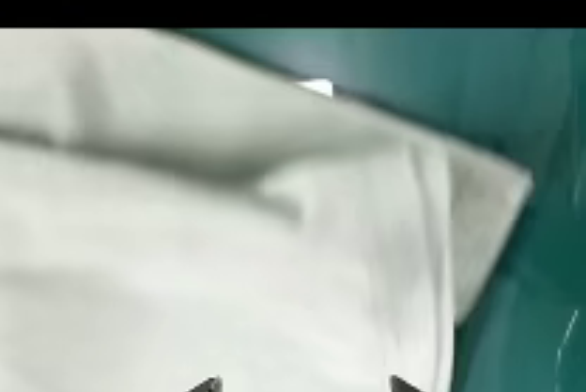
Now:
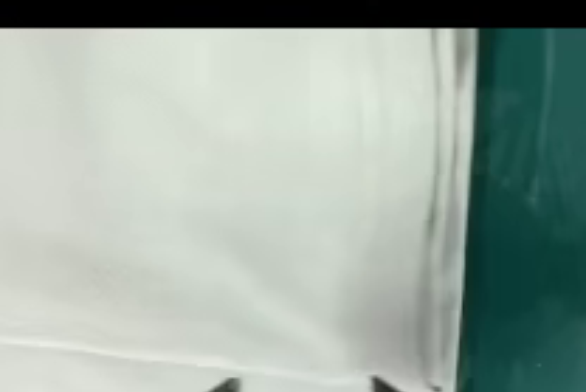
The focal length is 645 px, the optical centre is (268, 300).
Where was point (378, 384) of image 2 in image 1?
on the gripper
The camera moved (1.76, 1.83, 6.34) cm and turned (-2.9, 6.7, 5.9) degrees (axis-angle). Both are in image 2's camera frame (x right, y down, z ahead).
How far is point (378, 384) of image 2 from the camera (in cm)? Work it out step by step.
Match in image 1: it moves with the camera, so can't triangulate
Depth ~ 16.0 cm
